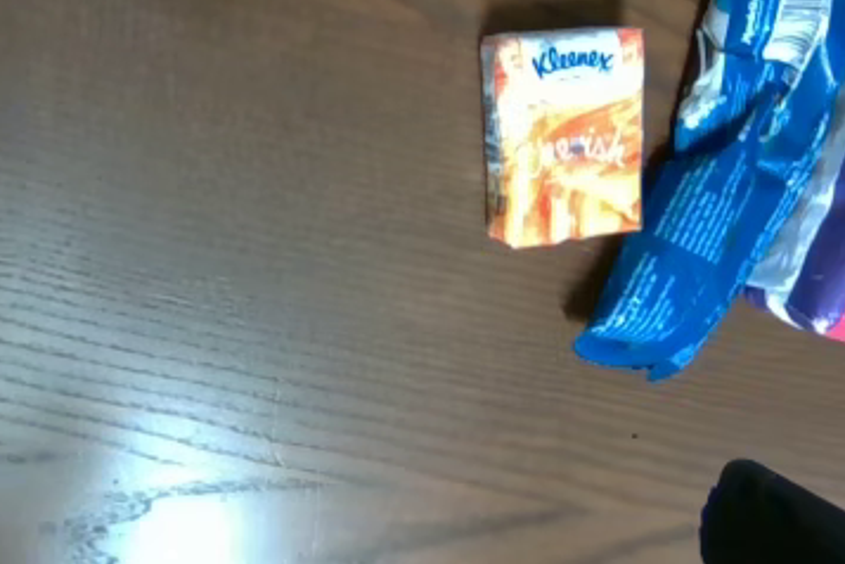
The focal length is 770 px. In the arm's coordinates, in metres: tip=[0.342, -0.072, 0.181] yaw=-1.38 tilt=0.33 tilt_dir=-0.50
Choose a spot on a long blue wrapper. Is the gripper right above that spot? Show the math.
Long blue wrapper: at (779, 22)
Spot straight below the gripper: (218, 218)
Error right in the image ≈ 0.194 m
Error up in the image ≈ 0.071 m
Image right, in the arm's axes = (cos(yaw), sin(yaw)) = (cos(-1.38), sin(-1.38)) = (0.190, -0.982)
Image up, in the arm's axes = (-sin(yaw), cos(yaw)) = (0.982, 0.190)
Move = error right · image right + error up · image up = 0.194 · (0.190, -0.982) + 0.071 · (0.982, 0.190) = (0.107, -0.177) m
New position = tip + move = (0.342, -0.072) + (0.107, -0.177) = (0.449, -0.249) m
Distance to move = √(0.107² + (-0.177)²) = 0.207 m
Lined up (within 0.02 m)? 0.207 ≥ 0.02, so no
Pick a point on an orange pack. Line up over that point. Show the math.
Orange pack: at (562, 77)
Spot straight below the gripper: (218, 218)
Error right in the image ≈ 0.114 m
Error up in the image ≈ 0.051 m
Image right, in the arm's axes = (cos(yaw), sin(yaw)) = (cos(-1.38), sin(-1.38)) = (0.190, -0.982)
Image up, in the arm's axes = (-sin(yaw), cos(yaw)) = (0.982, 0.190)
Move = error right · image right + error up · image up = 0.114 · (0.190, -0.982) + 0.051 · (0.982, 0.190) = (0.072, -0.102) m
New position = tip + move = (0.342, -0.072) + (0.072, -0.102) = (0.414, -0.174) m
Distance to move = √(0.072² + (-0.102)²) = 0.125 m
Already lined up (within 0.02 m)? 0.125 ≥ 0.02, so no
